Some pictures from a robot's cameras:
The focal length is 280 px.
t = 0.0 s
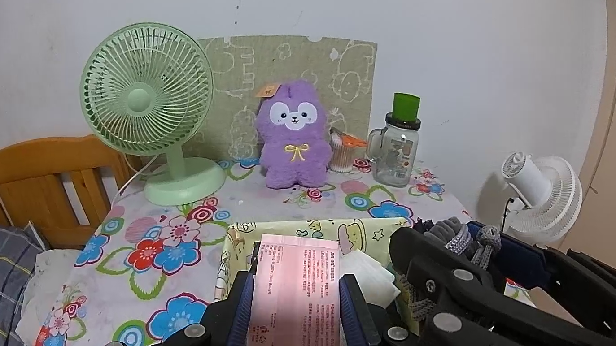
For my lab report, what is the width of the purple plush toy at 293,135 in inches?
5.2
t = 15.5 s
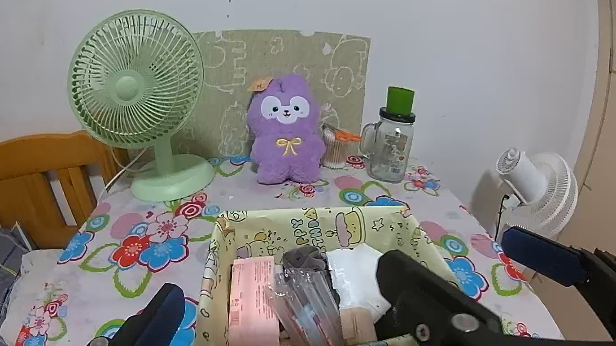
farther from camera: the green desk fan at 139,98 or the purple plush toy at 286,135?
purple plush toy
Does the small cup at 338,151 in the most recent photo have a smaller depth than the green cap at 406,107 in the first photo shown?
nope
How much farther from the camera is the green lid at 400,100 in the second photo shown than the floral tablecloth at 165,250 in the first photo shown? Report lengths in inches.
2.8
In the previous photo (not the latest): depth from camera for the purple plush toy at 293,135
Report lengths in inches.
19.5
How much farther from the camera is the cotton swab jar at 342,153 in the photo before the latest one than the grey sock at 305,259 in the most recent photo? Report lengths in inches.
13.0
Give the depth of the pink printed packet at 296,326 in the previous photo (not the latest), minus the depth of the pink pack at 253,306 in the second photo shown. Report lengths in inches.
-4.0
